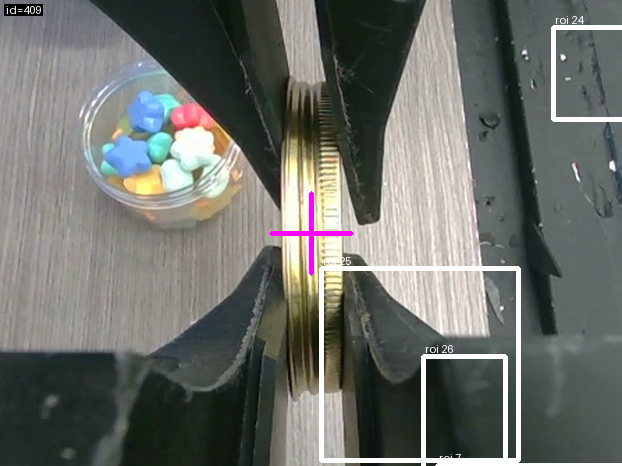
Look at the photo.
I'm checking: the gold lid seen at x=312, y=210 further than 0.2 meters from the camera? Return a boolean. false
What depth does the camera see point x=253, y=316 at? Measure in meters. 0.098 meters
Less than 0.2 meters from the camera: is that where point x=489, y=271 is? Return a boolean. false
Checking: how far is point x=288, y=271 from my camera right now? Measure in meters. 0.110 meters
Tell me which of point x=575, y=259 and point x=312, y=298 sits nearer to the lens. point x=312, y=298
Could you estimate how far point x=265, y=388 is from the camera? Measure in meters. 0.078 meters
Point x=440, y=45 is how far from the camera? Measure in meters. 0.377 meters
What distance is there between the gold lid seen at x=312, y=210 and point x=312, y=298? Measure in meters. 0.018 meters
